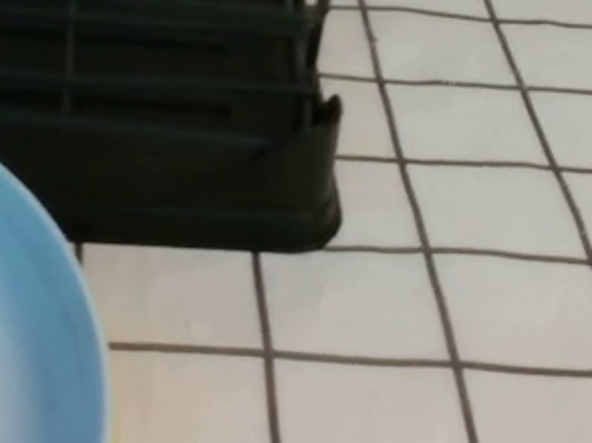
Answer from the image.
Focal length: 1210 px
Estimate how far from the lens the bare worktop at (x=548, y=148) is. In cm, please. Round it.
about 39 centimetres
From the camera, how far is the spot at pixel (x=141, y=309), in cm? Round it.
about 32 centimetres
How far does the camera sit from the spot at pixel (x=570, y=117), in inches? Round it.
about 16 inches
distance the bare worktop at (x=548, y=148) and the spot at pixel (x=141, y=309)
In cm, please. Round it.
about 15 centimetres
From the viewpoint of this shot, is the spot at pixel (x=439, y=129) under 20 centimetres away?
no
